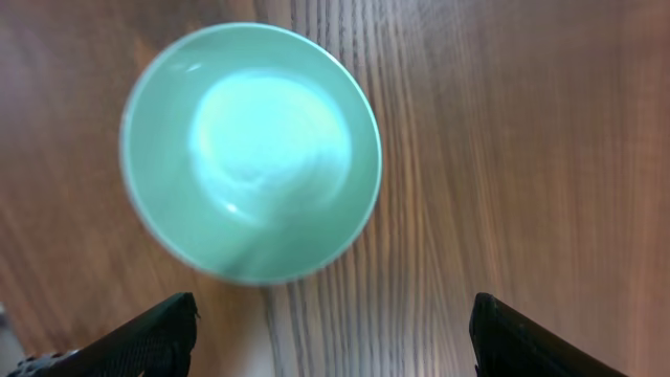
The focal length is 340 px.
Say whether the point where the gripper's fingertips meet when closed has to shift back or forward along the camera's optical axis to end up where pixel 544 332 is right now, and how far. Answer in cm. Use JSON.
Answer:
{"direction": "back", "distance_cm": 2.5}

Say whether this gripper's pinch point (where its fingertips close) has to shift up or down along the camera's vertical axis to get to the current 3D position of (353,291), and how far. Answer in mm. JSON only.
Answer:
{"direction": "down", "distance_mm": 33}

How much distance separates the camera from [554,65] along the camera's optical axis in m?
0.19

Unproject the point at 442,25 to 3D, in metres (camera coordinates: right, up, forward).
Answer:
(0.059, 0.091, 0.187)

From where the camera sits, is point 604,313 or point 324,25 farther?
point 604,313

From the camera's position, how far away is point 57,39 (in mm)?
195

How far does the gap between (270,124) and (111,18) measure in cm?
10.8

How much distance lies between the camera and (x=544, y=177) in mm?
203

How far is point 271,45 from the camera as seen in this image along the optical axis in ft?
0.56

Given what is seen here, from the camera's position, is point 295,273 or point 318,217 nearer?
point 295,273

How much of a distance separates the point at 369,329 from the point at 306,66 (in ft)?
0.56

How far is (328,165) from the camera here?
0.20 m

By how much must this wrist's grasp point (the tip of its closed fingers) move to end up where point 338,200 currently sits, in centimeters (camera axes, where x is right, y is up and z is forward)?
(0.3, 2.7, 10.6)

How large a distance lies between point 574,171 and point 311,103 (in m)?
0.16

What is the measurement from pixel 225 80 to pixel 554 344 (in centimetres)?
18.9

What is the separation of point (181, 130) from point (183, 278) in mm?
100

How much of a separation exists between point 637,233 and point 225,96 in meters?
0.26

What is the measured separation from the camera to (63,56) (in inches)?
7.74

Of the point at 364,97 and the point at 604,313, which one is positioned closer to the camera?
the point at 364,97

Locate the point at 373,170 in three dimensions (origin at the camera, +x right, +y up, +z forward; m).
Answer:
(0.021, 0.011, 0.189)

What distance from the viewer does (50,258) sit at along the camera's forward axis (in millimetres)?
226

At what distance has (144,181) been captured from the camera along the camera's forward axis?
16.5cm

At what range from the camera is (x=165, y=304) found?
83mm

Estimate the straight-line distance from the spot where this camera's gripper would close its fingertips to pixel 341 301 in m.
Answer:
0.14

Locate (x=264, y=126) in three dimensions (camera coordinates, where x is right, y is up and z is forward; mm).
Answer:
(-42, 37, 200)
